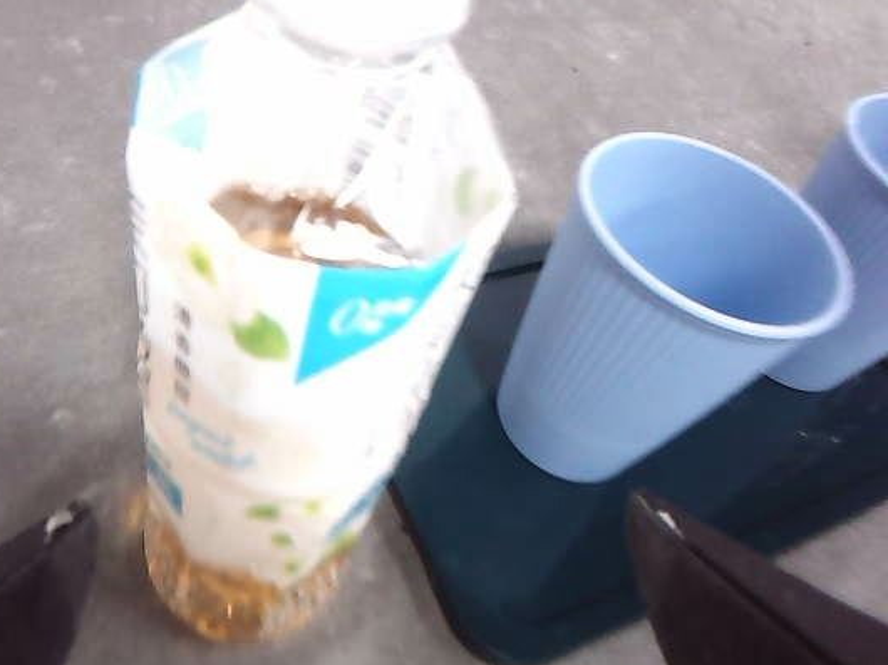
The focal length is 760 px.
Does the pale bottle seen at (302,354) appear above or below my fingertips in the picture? Above.
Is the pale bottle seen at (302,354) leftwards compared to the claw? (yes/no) Yes.
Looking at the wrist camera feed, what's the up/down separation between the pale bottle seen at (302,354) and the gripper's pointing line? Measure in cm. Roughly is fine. up: 3
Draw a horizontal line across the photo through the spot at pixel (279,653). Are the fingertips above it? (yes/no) Yes.
